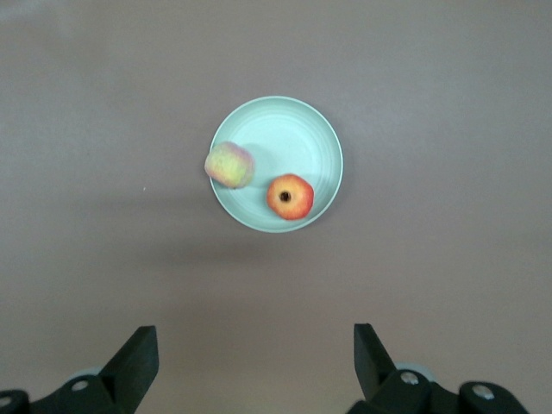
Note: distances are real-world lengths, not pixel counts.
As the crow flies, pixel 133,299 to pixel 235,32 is 52cm.
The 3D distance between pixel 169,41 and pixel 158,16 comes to 4cm.
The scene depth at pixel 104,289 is 63cm.
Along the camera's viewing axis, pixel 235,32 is 55cm out.
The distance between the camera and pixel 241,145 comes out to 57cm.
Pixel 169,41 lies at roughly 56cm from the camera.
